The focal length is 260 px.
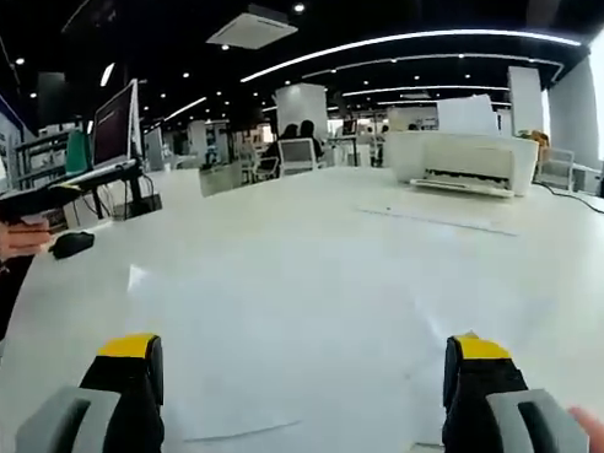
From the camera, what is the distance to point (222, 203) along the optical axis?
1.976 ft

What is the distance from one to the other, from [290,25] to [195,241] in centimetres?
349.8

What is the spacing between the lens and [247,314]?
19.9cm

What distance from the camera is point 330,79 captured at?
5229 mm

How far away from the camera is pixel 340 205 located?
50.4 cm

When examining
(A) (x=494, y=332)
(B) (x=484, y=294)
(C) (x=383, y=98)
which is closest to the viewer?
(A) (x=494, y=332)

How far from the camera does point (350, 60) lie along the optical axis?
466.7 cm

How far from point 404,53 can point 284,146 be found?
3.55 metres

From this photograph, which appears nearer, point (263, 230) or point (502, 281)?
point (502, 281)

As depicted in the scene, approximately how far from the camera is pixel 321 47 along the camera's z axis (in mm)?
3761

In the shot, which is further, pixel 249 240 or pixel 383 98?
pixel 383 98

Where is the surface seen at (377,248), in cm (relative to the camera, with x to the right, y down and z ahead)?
(9.1, 2.7, 30.1)

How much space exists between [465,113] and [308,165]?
249.2 cm

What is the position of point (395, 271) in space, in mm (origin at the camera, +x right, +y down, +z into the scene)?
(94, 46, 245)

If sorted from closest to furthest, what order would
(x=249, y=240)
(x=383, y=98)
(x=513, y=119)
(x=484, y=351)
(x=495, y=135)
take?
(x=484, y=351) < (x=249, y=240) < (x=495, y=135) < (x=513, y=119) < (x=383, y=98)

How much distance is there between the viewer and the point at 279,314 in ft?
0.65

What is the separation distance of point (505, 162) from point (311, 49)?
4568 mm

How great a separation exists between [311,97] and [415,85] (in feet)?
8.15

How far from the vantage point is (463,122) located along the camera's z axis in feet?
2.35

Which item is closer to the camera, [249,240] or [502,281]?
[502,281]

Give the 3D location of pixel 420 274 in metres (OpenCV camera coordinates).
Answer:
(0.117, 0.048, 0.234)

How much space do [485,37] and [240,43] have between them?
4.21 metres

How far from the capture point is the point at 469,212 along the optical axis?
39.4 cm
